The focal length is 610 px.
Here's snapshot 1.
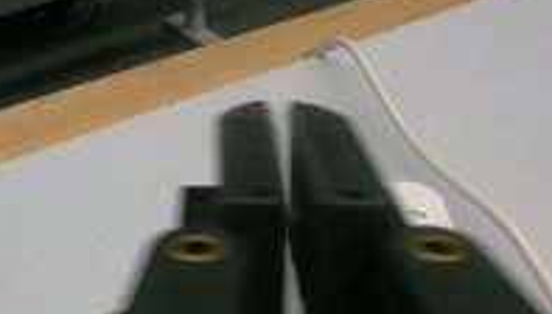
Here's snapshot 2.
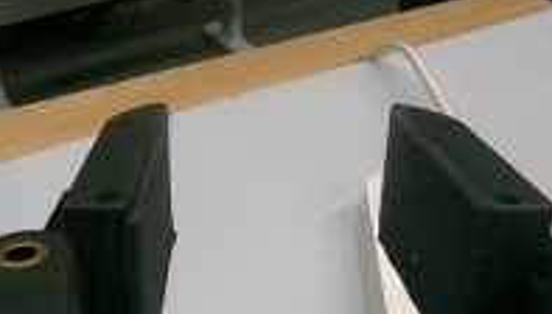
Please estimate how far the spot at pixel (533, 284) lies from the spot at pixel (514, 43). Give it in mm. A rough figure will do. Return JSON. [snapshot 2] {"estimate_mm": 510}
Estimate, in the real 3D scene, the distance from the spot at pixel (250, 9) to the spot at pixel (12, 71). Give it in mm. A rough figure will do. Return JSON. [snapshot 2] {"estimate_mm": 938}
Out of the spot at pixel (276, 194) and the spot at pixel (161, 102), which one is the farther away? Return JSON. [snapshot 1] {"estimate": "spot at pixel (161, 102)"}
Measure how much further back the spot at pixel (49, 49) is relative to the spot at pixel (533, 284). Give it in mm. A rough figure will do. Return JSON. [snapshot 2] {"estimate_mm": 1995}
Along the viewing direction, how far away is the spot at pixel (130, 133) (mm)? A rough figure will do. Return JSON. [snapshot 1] {"estimate_mm": 408}
